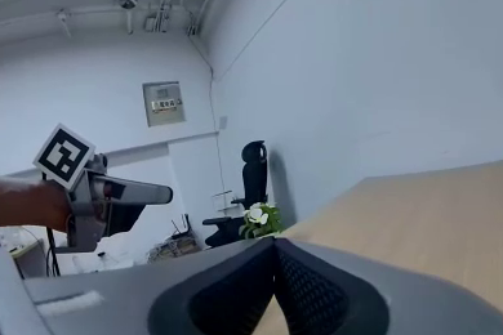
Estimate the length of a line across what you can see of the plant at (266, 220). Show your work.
True size ≈ 9.8 cm
Opposite edges: (244, 220), (280, 220)
Apparent size = 280 - 244 = 36 px
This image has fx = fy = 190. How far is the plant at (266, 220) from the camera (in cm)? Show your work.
Distance from the camera = focal length * true size / apparent size = 190 * 9.8 / 36 = 51.7 cm
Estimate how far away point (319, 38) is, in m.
1.110
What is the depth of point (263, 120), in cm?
173.0
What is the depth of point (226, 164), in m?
2.396
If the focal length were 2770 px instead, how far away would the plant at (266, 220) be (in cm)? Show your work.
Distance from the camera = focal length * true size / apparent size = 2770 * 9.8 / 36 = 754.1 cm
